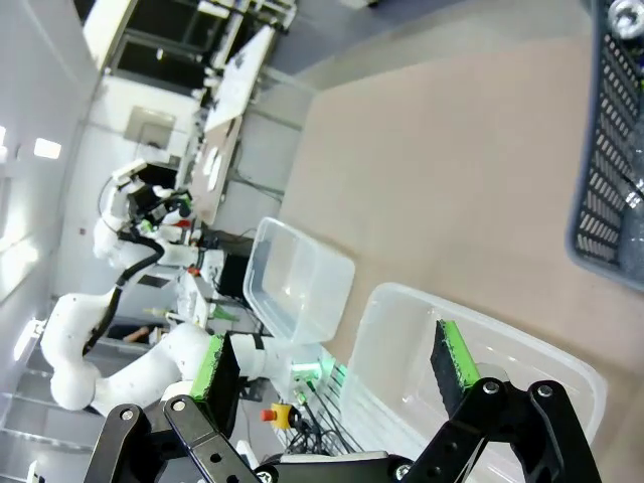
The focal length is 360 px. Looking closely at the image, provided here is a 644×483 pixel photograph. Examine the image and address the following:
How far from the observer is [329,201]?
0.833 meters

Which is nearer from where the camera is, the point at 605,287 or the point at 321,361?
the point at 605,287

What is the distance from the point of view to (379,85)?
74.4 cm

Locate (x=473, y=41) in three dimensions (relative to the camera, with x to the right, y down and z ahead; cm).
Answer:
(80.4, -110.8, 162.4)

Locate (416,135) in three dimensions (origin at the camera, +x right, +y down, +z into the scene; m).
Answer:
(0.166, -0.202, 0.615)

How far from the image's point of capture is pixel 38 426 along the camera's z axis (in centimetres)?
278.0

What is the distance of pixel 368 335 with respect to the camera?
489 mm

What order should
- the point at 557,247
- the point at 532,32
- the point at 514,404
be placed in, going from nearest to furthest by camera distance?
the point at 514,404, the point at 557,247, the point at 532,32

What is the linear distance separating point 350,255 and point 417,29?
2067 millimetres

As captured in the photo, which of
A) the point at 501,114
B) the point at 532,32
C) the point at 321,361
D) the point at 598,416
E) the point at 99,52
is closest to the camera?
the point at 598,416

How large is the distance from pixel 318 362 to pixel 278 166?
8.220 ft

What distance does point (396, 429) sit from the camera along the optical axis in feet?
1.656

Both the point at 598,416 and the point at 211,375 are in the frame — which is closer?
the point at 211,375

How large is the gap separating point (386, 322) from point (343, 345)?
20.6cm

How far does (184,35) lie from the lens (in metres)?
3.991

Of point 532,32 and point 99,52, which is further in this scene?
point 99,52

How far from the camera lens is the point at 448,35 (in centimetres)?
180.3

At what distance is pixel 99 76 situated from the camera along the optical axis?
3.860 m

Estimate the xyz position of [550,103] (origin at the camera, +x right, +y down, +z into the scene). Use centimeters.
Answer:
(29.8, -19.1, 38.8)

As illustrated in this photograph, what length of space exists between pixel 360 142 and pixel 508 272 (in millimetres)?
460

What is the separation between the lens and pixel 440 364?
0.442 ft

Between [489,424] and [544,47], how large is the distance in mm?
525

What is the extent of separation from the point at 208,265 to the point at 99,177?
346.7 centimetres
